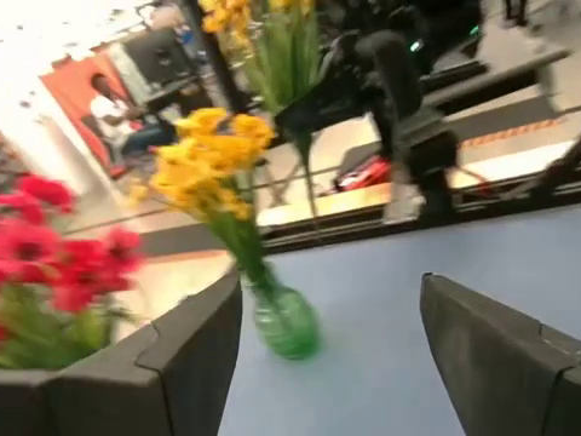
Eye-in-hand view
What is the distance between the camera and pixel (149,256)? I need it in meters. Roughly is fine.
3.33
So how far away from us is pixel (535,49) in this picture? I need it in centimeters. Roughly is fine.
91
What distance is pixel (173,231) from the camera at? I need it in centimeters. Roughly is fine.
356
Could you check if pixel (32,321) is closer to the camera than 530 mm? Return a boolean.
True
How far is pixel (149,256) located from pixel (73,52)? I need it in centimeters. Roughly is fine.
263
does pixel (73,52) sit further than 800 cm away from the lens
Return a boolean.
False
